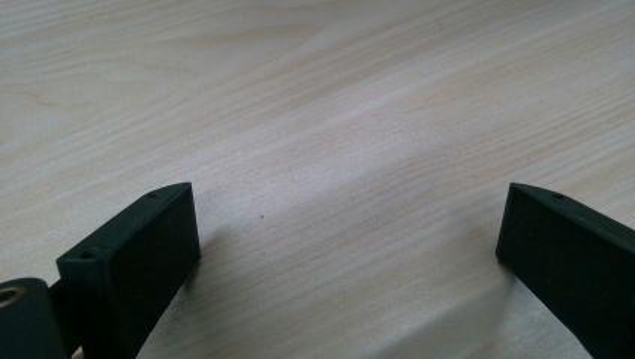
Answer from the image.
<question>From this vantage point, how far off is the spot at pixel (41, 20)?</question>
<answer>~0.196 m.</answer>
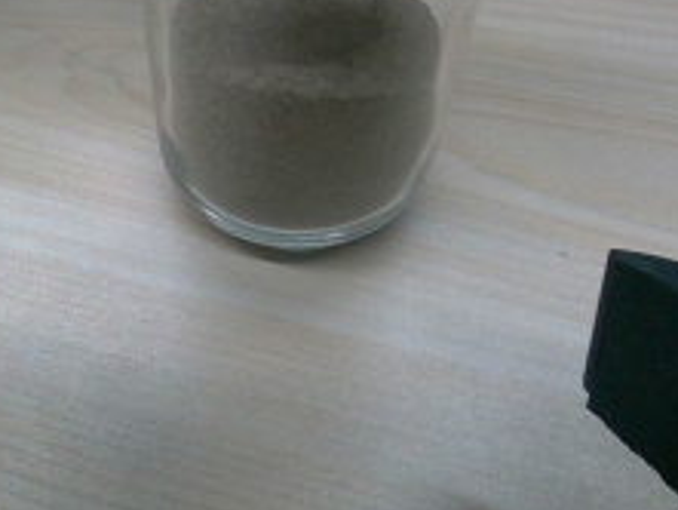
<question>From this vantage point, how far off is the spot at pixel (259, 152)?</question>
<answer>~0.123 m.</answer>
